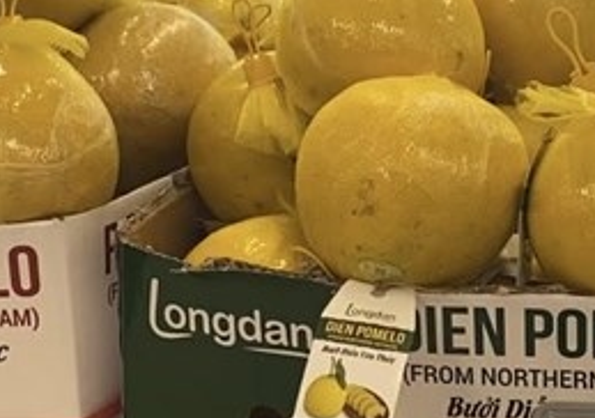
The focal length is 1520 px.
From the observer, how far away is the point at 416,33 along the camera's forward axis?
103 centimetres

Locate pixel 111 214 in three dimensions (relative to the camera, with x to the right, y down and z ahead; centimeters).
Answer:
(-13, 0, 104)

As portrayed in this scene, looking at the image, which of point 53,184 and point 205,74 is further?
point 205,74

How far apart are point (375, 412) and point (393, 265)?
0.32ft

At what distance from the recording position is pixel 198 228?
117 cm

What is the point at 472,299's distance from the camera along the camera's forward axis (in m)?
0.92

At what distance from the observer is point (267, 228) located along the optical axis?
41.5 inches

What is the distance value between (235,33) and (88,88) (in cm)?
31

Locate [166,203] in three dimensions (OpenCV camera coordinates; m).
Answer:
(-0.10, 0.00, 1.11)

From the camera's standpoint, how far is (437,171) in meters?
0.94

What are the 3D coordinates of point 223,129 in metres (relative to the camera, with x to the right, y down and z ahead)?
(-0.06, -0.06, 1.14)

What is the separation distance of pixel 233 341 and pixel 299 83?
22cm

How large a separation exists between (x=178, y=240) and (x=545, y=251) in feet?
0.99

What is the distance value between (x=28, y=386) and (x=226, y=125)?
253 millimetres

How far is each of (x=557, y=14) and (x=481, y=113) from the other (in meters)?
0.15

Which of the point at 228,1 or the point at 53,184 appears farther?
the point at 228,1

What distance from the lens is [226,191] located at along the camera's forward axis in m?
1.15

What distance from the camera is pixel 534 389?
3.03ft

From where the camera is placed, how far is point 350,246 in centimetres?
95

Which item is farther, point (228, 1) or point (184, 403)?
point (228, 1)

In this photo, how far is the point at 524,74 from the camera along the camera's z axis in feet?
3.66
